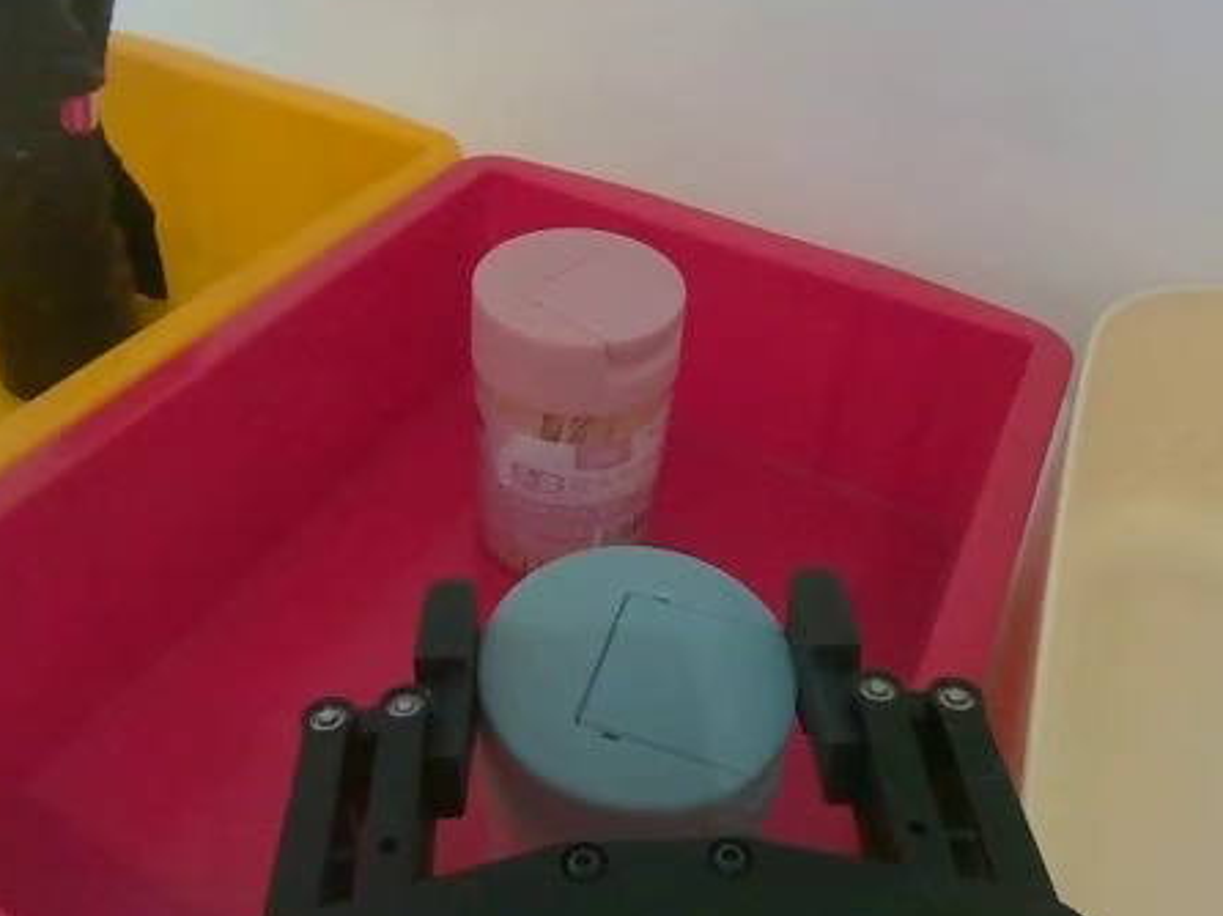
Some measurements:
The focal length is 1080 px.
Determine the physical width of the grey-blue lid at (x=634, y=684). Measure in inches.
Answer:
around 1.9 inches
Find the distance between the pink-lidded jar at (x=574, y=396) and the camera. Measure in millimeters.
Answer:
around 240 millimeters
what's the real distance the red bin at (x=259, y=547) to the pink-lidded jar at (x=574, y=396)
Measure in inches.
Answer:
around 3.8 inches
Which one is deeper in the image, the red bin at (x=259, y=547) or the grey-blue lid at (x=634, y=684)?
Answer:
the red bin
